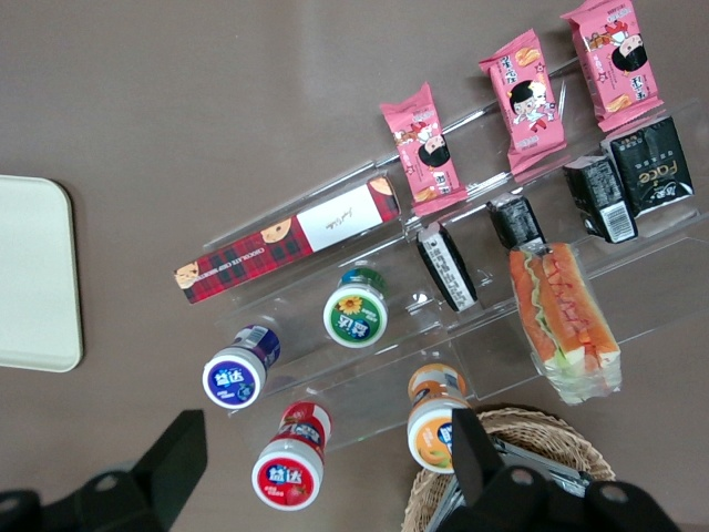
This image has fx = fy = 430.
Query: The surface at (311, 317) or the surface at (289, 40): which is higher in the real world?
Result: surface at (311, 317)
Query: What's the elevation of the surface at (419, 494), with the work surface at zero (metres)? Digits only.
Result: 0.050
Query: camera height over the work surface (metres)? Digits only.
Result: 0.515
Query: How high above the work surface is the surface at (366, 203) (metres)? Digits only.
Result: 0.113
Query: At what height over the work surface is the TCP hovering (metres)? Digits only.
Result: 0.376
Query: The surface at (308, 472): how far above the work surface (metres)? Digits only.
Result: 0.231
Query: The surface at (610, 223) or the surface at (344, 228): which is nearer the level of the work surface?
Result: surface at (344, 228)
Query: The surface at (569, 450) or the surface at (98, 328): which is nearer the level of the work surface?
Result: surface at (98, 328)
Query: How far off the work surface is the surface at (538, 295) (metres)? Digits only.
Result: 0.203
